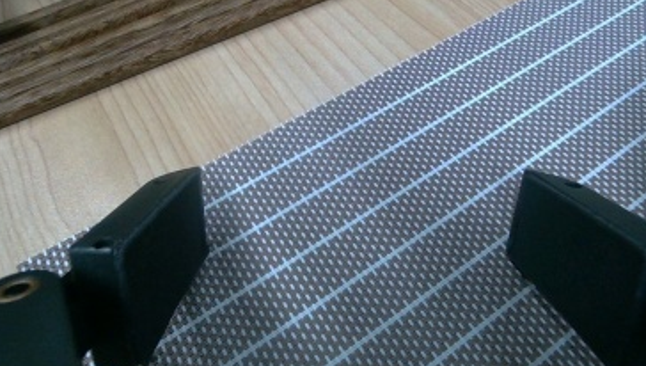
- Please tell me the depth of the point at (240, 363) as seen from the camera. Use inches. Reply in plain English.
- Its depth is about 3.5 in.
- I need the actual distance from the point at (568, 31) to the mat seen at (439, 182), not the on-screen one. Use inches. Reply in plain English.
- approx 3.2 in
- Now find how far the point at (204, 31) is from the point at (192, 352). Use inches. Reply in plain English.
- That's roughly 3.9 in.
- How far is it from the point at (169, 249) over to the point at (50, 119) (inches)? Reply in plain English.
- 3.2 in
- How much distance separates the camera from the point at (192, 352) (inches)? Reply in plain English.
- Maybe 3.5 in.
